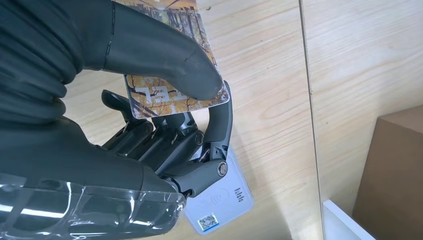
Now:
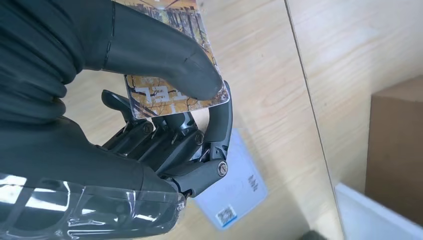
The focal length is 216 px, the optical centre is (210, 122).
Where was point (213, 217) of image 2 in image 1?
[195, 223]
